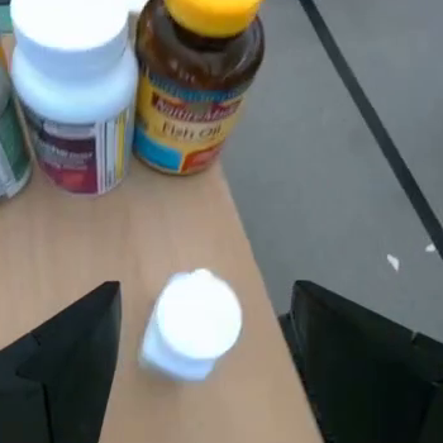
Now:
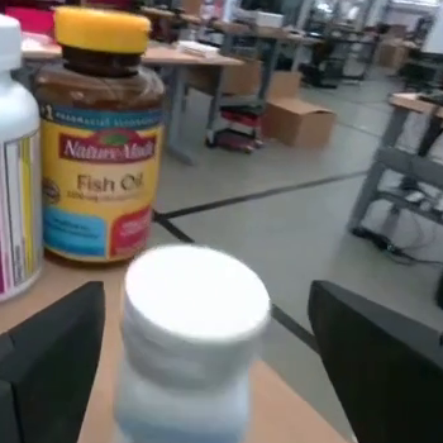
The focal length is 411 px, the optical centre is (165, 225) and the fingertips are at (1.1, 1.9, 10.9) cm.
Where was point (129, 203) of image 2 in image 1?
[204, 143]
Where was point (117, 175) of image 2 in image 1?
[197, 128]
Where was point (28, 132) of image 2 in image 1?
[125, 106]
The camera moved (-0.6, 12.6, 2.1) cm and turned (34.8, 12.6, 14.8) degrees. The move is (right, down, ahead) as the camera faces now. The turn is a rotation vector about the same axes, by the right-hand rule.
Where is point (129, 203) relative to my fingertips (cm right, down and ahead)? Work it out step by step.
Same point in image 1: (204, 143)
Lens distortion: small
Corrected for the turn = (204, 143) rotated by (-34.8, -12.6, -14.8) degrees = (122, 407)
Shift in y = 407 - 203 = 204 px
Pixels from centre = 407 - 225 = 182 px
Depth = (focal length × move down - pixels from centre × move ahead) / shift = (411 × 12.6 - 182 × 2.1) / 204 = (5178.6 - 382.2) / 204 = 4796.4 / 204 = 23.5 cm
Right of the camera = (x - centre x) × depth / focal length = (129 - 165) × 23.5 / 411 = -2.1 cm
Down from the camera = (y - centre y) × depth / focal length = (203 - 225) × 23.5 / 411 = -1.3 cm
From the fingertips = (right, down, depth) - fingertips = (-2.1, -1.3, 23.5) - (1.1, 1.9, 10.9) = (-3.2, -3.2, 12.6) cm
Between the fingers? no
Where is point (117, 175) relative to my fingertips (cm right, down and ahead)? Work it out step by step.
Same point in image 1: (197, 128)
Lens distortion: small
Corrected for the turn = (197, 128) rotated by (-34.8, -12.6, -14.8) degrees = (111, 393)
Shift in y = 393 - 175 = 218 px
Pixels from centre = 393 - 225 = 168 px
Depth = (focal length × move down - pixels from centre × move ahead) / shift = (411 × 12.6 - 168 × 2.1) / 218 = (5178.6 - 352.8) / 218 = 4825.8 / 218 = 22.1 cm
Right of the camera = (x - centre x) × depth / focal length = (117 - 165) × 22.1 / 411 = -2.6 cm
Down from the camera = (y - centre y) × depth / focal length = (175 - 225) × 22.1 / 411 = -2.7 cm
From the fingertips = (right, down, depth) - fingertips = (-2.6, -2.7, 22.1) - (1.1, 1.9, 10.9) = (-3.7, -4.6, 11.2) cm
Between the fingers? no
